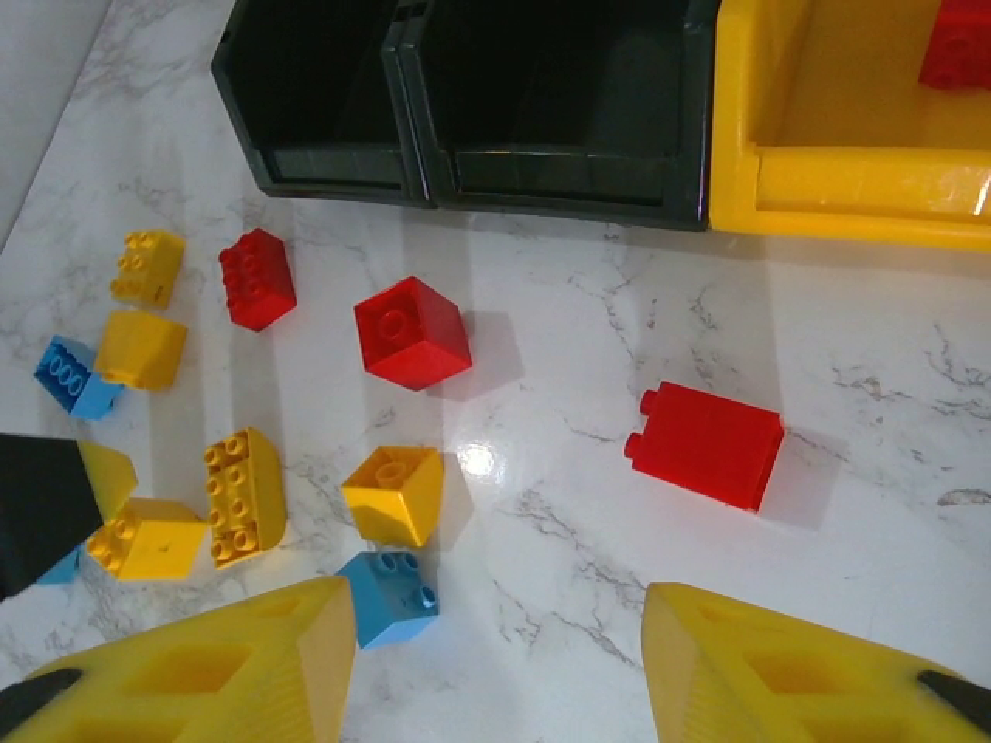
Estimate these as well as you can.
**Which object is farther from the gripper's fingertips in 3D space, the blue lego at pixel (394,602) or the red lego at pixel (709,445)?
1. the blue lego
2. the red lego**
1

**Would you say the claw sits to the left of the yellow bin at pixel (861,178)?
1. Yes
2. No**
1

**So if the arm pushes the gripper 16 cm forward, do the fingertips end up past the yellow bin at pixel (861,178) or not?
1. No
2. Yes**
2

